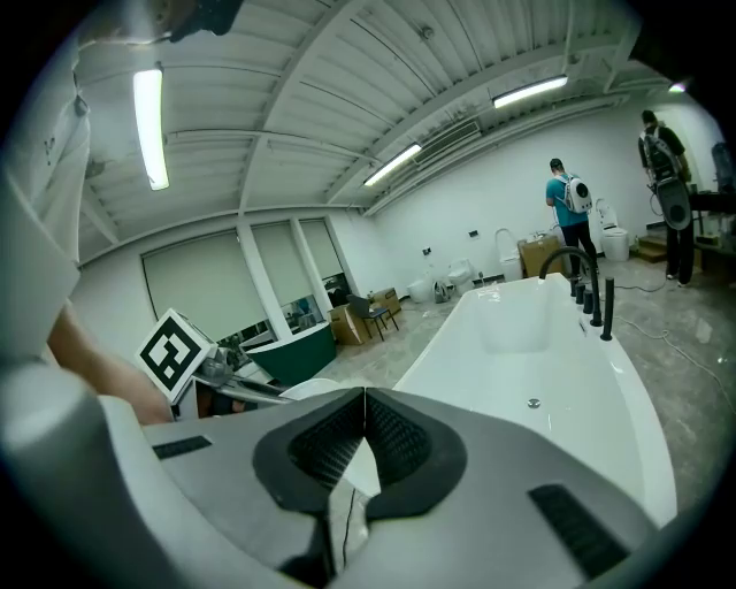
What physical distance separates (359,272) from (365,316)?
144.4 centimetres

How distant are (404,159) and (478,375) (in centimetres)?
287.5

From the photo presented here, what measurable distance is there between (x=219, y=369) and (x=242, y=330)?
2605mm

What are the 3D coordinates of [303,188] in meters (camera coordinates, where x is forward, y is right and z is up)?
(2.472, -1.061, 1.866)

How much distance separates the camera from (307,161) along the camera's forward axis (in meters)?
1.943

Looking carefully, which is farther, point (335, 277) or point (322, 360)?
point (335, 277)

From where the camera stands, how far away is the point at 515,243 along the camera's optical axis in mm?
2338

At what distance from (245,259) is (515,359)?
10.564 ft

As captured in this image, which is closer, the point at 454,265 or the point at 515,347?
the point at 515,347

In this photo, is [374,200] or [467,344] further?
[374,200]

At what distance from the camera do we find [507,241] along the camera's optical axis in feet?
7.807

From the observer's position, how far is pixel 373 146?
205.7 cm

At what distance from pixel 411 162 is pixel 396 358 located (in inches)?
131.07

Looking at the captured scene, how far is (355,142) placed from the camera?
1910 mm

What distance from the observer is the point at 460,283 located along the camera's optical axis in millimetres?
2919

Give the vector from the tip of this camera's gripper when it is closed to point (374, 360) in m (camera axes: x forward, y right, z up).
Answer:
(1.873, 0.089, -0.648)

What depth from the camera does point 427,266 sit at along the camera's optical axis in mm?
3740

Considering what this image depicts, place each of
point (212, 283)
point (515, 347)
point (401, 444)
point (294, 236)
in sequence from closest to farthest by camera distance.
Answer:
1. point (401, 444)
2. point (515, 347)
3. point (212, 283)
4. point (294, 236)

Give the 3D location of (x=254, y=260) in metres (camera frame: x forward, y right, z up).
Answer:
(2.255, -1.652, 0.596)

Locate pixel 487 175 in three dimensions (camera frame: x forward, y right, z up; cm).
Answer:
(233.4, 213.8, 224.8)

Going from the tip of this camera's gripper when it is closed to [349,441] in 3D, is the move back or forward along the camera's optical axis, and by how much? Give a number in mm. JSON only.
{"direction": "back", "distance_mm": 21}

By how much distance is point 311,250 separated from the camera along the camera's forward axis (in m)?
3.064

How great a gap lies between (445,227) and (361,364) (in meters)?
3.042

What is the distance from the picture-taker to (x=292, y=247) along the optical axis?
9.216 feet

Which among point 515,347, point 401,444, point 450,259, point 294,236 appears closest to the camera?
point 401,444

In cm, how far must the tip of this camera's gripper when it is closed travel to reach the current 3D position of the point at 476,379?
110.3

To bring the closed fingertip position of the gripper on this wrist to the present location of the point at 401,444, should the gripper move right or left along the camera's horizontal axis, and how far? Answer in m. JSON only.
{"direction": "right", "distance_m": 0.023}
